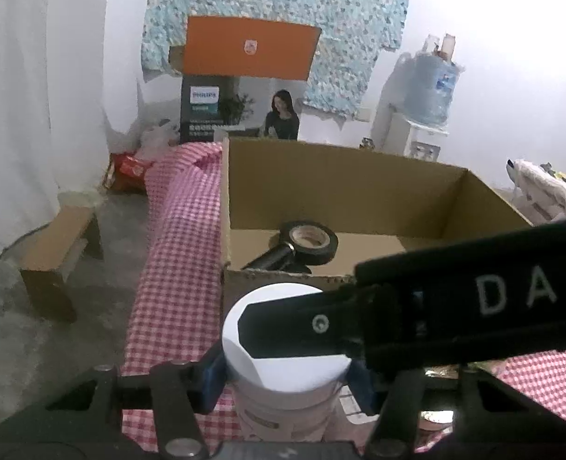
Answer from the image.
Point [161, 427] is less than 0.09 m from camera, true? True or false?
True.
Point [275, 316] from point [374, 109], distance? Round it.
1.9 m.
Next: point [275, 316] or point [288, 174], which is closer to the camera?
Point [275, 316].
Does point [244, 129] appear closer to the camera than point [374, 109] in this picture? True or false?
True.
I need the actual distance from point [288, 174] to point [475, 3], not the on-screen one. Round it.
2.0 m.
